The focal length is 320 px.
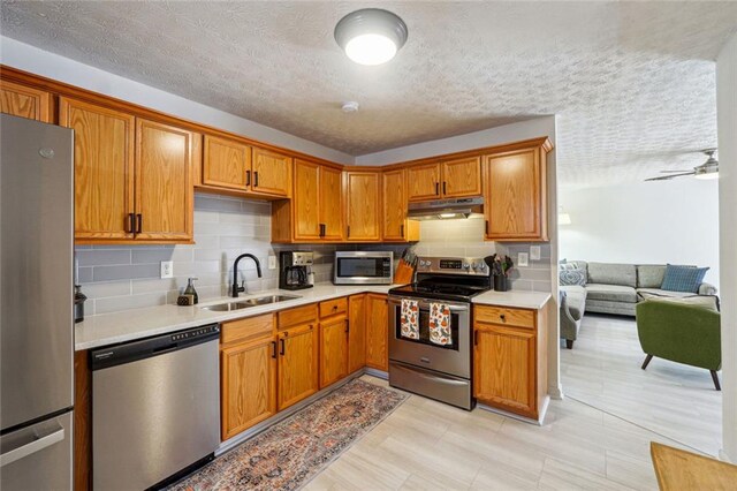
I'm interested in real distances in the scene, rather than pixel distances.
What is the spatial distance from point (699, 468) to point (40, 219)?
2.25 m

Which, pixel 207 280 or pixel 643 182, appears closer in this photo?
pixel 207 280

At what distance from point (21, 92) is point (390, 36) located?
6.01ft

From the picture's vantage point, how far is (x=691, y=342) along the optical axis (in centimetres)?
294

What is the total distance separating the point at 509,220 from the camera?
110 inches

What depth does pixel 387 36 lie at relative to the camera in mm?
1556

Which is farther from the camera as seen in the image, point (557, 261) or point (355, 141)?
point (355, 141)

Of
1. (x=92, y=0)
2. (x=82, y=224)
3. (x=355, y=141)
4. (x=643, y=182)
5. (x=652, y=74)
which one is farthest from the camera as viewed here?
(x=643, y=182)

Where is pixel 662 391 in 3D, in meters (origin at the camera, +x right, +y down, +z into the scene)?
(2.69, 1.33, 2.89)

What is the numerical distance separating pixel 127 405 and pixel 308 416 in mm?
1270

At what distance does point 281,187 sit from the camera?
284 cm

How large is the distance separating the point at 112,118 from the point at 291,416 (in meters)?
2.36

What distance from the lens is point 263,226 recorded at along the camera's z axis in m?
3.04

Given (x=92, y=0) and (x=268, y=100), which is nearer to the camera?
(x=92, y=0)

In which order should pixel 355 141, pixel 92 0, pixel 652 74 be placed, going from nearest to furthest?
pixel 92 0
pixel 652 74
pixel 355 141

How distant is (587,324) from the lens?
17.0ft

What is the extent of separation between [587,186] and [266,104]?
6.60 meters

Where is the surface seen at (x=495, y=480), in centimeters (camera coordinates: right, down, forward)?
(74, 136, 184)

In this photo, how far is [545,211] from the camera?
106 inches

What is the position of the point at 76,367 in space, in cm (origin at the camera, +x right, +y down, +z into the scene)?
(-136, 56, 147)

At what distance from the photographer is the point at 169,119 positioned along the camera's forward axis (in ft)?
6.88

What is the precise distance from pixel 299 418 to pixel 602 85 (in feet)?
11.0

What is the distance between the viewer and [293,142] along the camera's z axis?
334 cm
